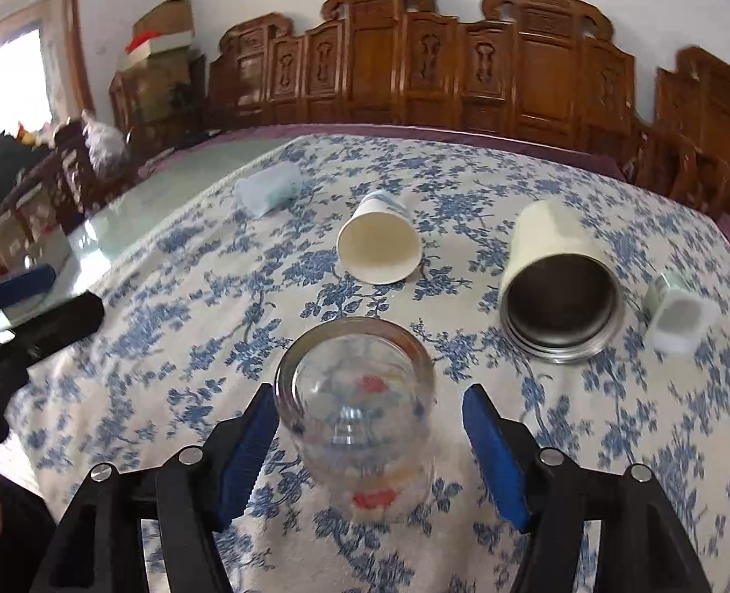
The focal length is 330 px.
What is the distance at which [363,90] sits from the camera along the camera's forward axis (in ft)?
4.008

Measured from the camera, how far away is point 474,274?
0.298 meters

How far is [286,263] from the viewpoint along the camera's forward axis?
336 mm

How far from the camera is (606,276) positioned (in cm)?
17.8

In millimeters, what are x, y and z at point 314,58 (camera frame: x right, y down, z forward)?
(-240, -1103, 1235)

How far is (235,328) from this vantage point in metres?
0.270

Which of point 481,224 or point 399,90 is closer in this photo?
point 481,224

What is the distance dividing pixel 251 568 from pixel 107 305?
33.9 centimetres

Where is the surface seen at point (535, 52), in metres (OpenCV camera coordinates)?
(0.620, -0.913, 0.855)

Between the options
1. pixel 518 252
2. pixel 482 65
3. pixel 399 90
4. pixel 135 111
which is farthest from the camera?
pixel 135 111

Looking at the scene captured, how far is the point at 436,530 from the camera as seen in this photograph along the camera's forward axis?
14.3 cm

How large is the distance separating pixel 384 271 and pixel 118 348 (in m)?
0.275

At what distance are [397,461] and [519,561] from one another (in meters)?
0.113

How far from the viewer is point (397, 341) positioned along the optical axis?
4.45 inches

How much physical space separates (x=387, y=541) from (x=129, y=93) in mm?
2135

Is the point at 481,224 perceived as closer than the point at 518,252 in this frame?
No

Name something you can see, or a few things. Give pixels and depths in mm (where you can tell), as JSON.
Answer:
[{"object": "blue-flowered tablecloth", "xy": [158, 374], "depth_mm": 236}, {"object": "clear glass cup", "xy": [357, 418]}]

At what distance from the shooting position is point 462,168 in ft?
1.665
